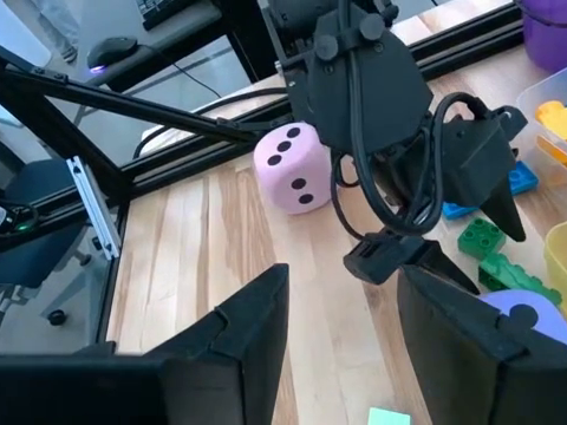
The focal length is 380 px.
the spot at <466, 309> depth value ... 0.074 meters
proximity winner the spot at <412, 151> vs the spot at <351, 96> ... the spot at <351, 96>
the spot at <89, 273> camera range ... 1.656 meters
distance camera to the spot at <545, 326> ... 0.233 meters
